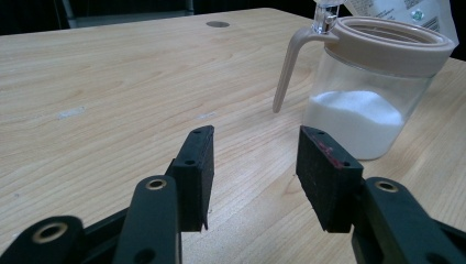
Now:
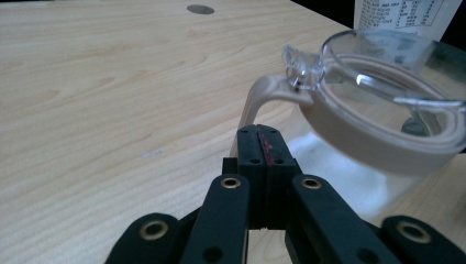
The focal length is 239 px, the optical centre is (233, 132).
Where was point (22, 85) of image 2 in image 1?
[94, 79]
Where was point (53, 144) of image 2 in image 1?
[130, 112]
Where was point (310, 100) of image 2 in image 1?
[336, 37]
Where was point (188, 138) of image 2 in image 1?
[232, 105]
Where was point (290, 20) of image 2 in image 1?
[295, 27]
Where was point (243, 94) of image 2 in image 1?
[269, 76]
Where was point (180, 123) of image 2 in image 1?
[224, 96]
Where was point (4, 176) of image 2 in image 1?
[102, 132]
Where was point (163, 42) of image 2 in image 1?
[194, 47]
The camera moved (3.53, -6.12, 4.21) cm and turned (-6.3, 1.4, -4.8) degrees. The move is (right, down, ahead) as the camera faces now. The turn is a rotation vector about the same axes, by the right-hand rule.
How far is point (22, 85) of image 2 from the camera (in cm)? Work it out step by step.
Same point in image 1: (94, 79)
Lens distortion: small
Corrected for the turn = (94, 79) rotated by (6.3, -1.4, 4.8) degrees = (87, 37)
Disparity in x = 87 - 22 = 65 px
Pixels from centre = 87 - 233 = -146 px
Depth = (focal length * move right - pixels from centre * move ahead) / disparity = (239 * 3.53 - (-146) * 4.21) / 65 = (843.67 - (-614.66)) / 65 = 1458.33 / 65 = 22.4 cm
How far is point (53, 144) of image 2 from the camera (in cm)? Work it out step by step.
Same point in image 1: (130, 112)
Lens distortion: small
Corrected for the turn = (130, 112) rotated by (6.3, -1.4, 4.8) degrees = (124, 76)
Disparity in x = 124 - 53 = 71 px
Pixels from centre = 124 - 233 = -109 px
Depth = (focal length * move right - pixels from centre * move ahead) / disparity = (239 * 3.53 - (-109) * 4.21) / 71 = (843.67 - (-458.89)) / 71 = 1302.56 / 71 = 18.3 cm
